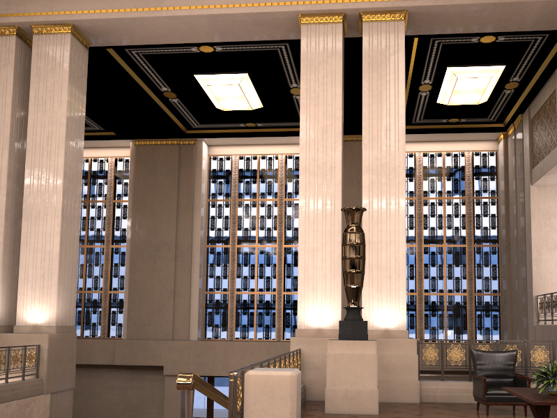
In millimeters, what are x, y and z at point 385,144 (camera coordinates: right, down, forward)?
(1752, -1050, 10068)

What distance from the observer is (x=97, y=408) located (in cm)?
1700

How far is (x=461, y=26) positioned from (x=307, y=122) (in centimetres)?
326

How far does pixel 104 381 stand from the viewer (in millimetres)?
17127

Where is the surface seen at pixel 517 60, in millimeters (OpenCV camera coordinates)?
(4827, -2985, 12490)

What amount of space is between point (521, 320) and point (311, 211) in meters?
7.68

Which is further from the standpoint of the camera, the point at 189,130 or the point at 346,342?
the point at 189,130

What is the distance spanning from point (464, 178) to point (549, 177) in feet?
12.2

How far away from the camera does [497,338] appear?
1614 cm

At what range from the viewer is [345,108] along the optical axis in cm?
1501

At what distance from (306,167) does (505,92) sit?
256 inches

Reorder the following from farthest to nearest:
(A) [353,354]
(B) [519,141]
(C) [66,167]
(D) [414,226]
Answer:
(D) [414,226], (B) [519,141], (C) [66,167], (A) [353,354]

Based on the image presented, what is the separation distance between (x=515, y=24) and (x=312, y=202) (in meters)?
4.73

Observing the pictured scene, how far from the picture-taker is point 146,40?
1180cm

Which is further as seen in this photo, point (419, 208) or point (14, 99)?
point (419, 208)

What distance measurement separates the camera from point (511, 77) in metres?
13.3

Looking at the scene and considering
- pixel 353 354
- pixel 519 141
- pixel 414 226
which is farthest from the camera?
pixel 414 226

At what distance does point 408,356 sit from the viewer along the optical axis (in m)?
9.10

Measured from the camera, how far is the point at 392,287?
962 centimetres

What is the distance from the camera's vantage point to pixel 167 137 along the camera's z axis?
17635 mm

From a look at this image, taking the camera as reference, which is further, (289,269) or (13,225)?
(289,269)

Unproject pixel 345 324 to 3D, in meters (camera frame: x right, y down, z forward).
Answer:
(0.90, 1.56, 8.18)

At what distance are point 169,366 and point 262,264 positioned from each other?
380cm
